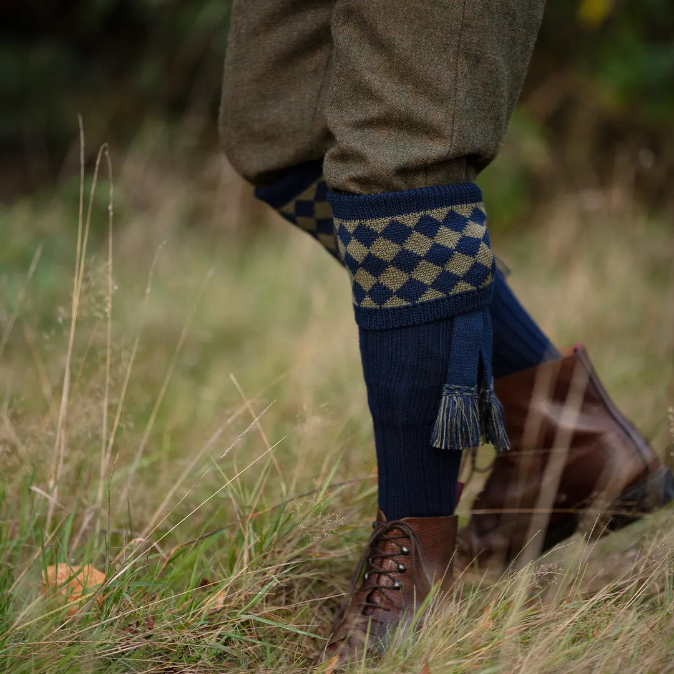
the ribbed navy sock at column 410, row 417 depth (cm): 104.2
proximity winner the spot at pixel column 499, row 502 vs the boot laces: boot laces
estimated depth of the navy tassel at column 464, row 388 (cm): 101.2
measured distance the diamond patterned sock cuff at column 415, row 254 to the ribbed navy sock at column 410, row 417 (cm): 15.5
